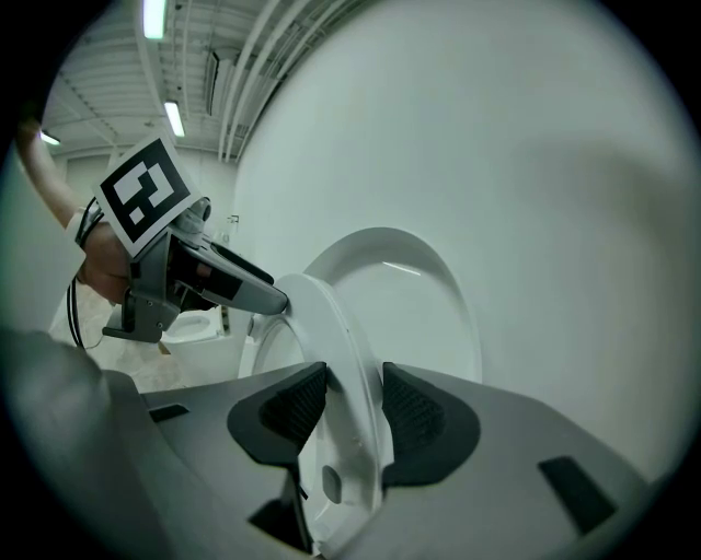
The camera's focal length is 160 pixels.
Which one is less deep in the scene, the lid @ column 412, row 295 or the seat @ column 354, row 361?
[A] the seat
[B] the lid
A

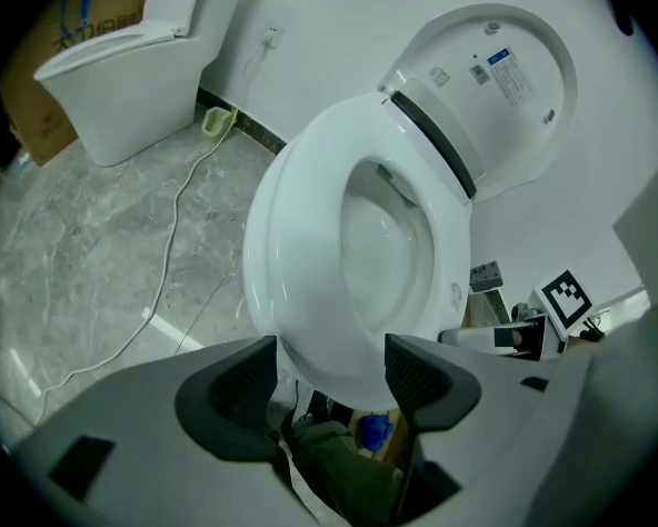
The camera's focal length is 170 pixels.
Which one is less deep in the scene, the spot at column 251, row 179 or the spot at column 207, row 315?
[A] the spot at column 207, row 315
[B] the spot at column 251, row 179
A

